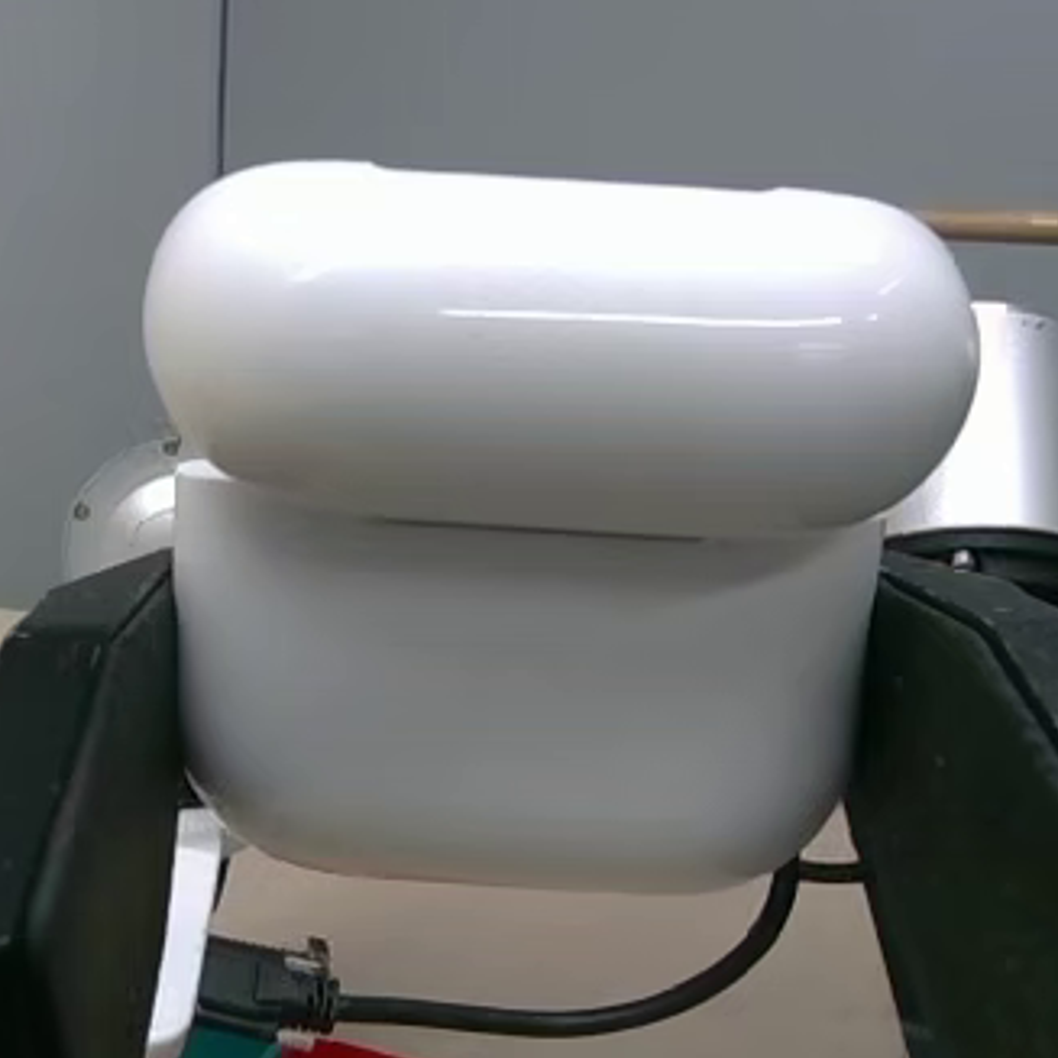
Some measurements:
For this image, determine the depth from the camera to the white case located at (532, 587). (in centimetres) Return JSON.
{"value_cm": 8.5}
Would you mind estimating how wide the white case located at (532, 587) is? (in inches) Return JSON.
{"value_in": 1.9}
